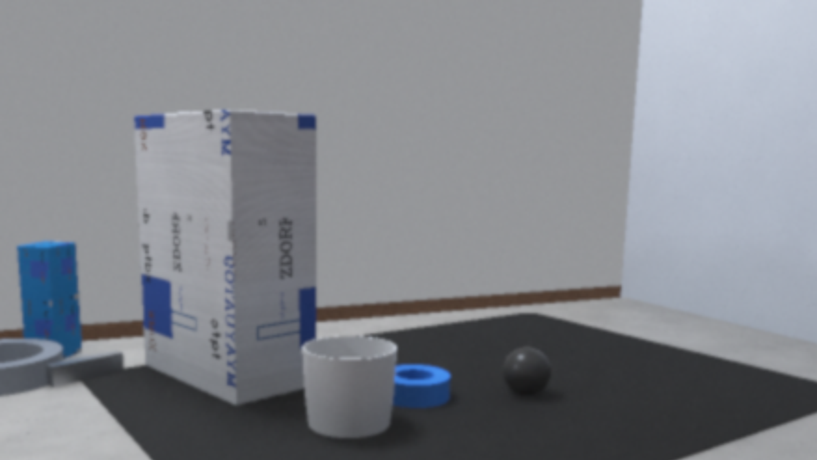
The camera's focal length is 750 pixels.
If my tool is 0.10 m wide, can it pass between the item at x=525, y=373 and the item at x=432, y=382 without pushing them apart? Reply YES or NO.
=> NO
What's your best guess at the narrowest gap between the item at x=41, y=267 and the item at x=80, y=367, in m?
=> 0.07
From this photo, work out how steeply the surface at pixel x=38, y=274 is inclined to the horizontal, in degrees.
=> 90
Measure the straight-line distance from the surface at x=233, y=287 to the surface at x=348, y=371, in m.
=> 0.12
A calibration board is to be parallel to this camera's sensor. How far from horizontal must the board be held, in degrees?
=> 85
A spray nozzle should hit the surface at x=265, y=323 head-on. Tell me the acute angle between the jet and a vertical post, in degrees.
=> 90
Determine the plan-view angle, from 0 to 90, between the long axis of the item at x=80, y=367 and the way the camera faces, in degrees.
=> 38
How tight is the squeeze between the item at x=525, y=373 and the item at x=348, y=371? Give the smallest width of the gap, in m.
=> 0.11
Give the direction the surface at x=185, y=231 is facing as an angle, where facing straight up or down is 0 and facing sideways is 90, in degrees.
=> 90
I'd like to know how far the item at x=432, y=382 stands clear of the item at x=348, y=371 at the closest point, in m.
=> 0.02
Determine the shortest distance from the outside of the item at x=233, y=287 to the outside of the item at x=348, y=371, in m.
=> 0.05
